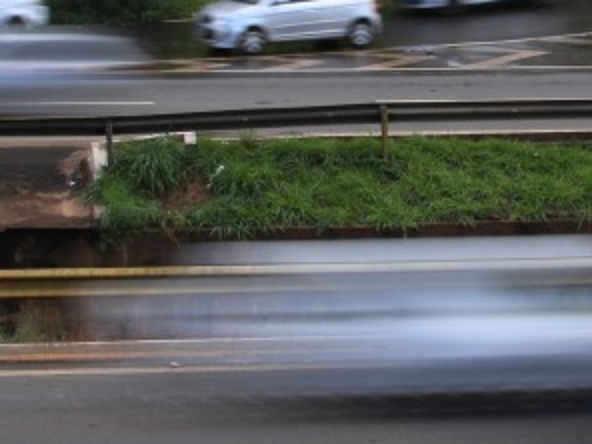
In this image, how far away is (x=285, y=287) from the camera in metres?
14.9

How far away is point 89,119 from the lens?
1884cm

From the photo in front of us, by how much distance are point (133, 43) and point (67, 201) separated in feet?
29.8

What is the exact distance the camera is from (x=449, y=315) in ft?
45.1

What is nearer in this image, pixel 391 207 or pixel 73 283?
pixel 73 283

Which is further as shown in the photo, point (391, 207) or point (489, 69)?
point (489, 69)

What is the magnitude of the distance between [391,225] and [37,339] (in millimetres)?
4620

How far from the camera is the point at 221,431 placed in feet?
36.9

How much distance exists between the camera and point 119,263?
17.9m

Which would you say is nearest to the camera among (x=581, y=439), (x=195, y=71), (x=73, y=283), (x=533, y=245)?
(x=581, y=439)

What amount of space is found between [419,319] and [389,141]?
5.57 metres

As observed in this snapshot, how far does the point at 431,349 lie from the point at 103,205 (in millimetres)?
5963

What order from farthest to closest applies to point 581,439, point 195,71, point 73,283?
1. point 195,71
2. point 73,283
3. point 581,439

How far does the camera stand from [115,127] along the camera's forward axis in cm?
1869

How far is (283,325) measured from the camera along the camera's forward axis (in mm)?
13998

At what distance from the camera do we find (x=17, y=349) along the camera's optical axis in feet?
44.0

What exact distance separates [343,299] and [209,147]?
15.5 ft

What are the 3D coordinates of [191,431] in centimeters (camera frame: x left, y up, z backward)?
(69, -138, -1126)

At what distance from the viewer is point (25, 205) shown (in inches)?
717

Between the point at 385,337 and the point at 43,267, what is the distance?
18.6ft

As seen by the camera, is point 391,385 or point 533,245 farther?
point 533,245

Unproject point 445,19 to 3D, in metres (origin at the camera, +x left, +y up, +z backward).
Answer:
(-2.88, 3.94, -31.88)

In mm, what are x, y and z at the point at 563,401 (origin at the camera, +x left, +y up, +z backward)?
(-1891, -1275, -11706)
